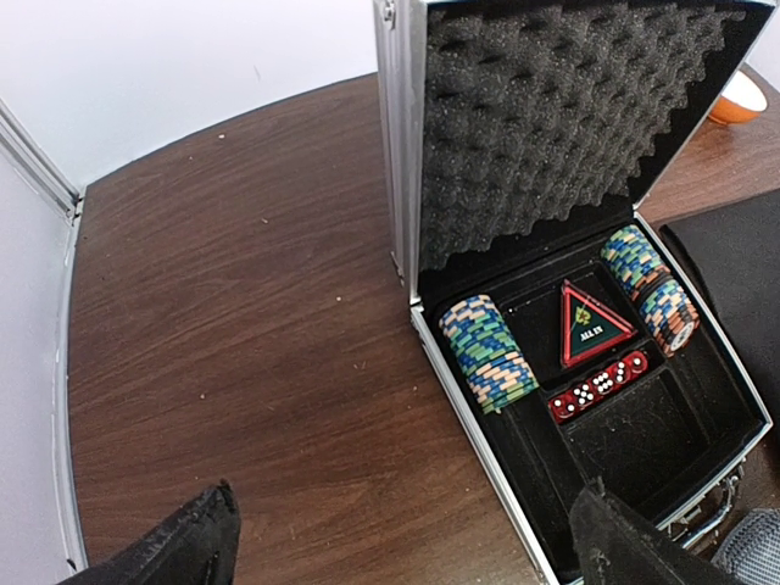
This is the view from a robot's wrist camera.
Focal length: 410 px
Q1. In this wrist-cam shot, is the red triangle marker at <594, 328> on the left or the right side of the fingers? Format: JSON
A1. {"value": "right"}

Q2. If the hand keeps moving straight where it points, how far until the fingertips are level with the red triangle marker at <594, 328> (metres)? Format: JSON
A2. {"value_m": 0.18}

